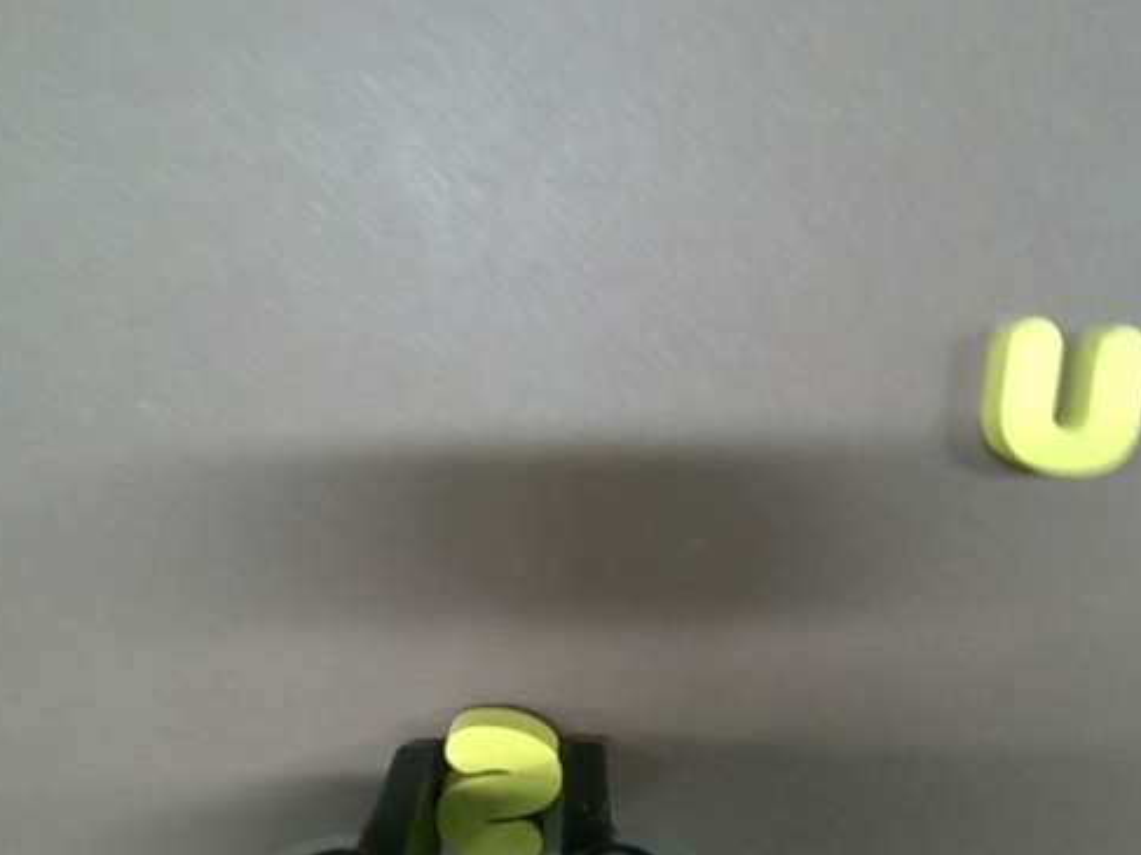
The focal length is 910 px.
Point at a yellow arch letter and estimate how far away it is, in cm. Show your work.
Position in the image: (1064, 443)
Endpoints: (1057, 477), (1070, 339)
Size in pixels = √((1070 - 1057)² + (477 - 339)²) = 139 px
Physical size ≈ 2.4 cm
Depth = focal length · physical size / size in pixels = 910 · 2.4 / 139 = 15.7 cm
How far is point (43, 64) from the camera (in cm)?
14.7
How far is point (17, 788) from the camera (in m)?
0.160
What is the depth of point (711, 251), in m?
0.150
